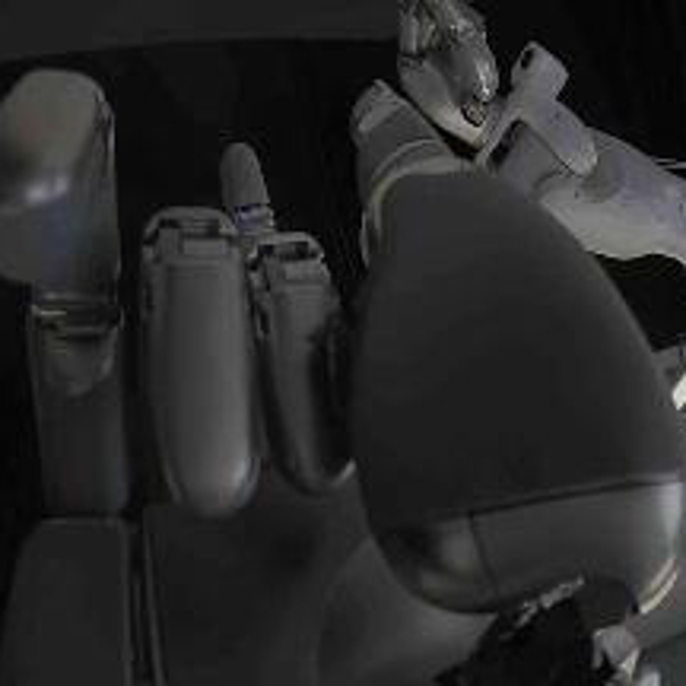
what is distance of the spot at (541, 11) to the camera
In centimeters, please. I'd estimate 101.0 centimeters.
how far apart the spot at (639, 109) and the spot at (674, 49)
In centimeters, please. My estimate is 22.2 centimeters.
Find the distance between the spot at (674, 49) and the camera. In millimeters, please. It's about 1012 millimeters away.
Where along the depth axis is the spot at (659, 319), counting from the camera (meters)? Close to 1.267 meters.
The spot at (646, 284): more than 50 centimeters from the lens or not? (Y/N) Y
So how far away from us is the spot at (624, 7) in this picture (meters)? That's 1.018 meters.
